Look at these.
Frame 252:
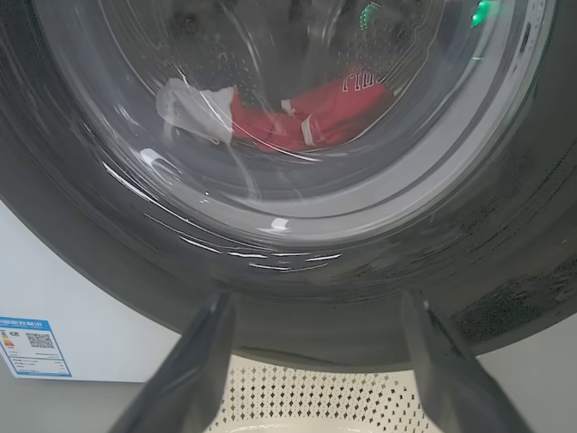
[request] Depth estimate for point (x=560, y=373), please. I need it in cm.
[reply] 58.6 cm
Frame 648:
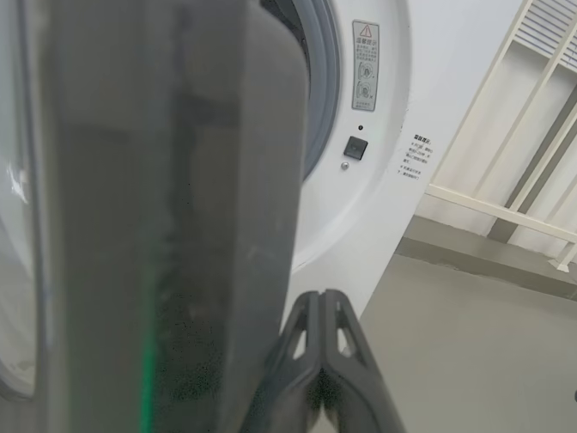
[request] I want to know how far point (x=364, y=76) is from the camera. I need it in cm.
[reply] 39.9 cm
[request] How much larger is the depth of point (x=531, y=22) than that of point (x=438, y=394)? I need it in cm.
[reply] 32.7 cm
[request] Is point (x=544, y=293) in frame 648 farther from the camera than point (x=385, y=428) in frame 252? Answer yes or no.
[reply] Yes
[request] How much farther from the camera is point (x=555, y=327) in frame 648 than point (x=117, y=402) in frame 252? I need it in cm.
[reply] 69.5 cm
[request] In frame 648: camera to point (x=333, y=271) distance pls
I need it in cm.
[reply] 48.2 cm
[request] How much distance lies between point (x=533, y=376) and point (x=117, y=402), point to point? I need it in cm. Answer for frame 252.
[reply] 57.2 cm
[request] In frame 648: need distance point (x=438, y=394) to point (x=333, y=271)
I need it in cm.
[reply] 50.4 cm
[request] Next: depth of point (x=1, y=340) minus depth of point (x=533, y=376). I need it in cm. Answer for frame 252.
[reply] -10.9 cm
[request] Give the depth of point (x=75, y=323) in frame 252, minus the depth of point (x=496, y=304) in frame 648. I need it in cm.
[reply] -78.0 cm
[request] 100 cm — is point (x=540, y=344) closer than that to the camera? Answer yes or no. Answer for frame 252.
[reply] Yes
